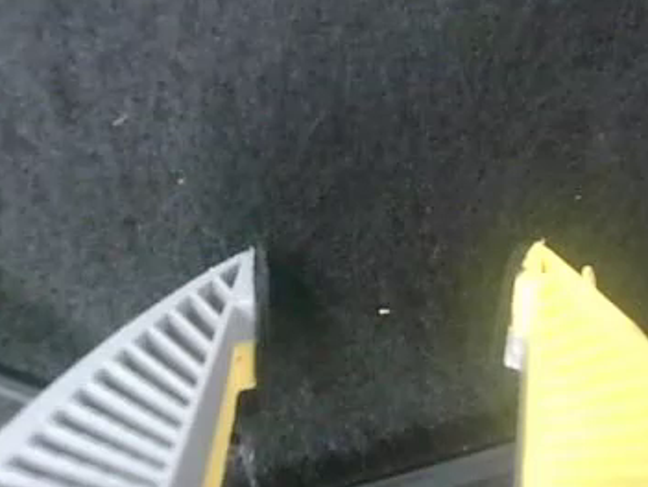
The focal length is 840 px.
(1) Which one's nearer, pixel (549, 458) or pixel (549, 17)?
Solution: Pixel (549, 458) sits closer.
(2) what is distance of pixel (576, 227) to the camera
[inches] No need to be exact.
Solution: 5 in.
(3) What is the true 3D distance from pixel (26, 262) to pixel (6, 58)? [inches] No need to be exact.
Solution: Just about 1 in.
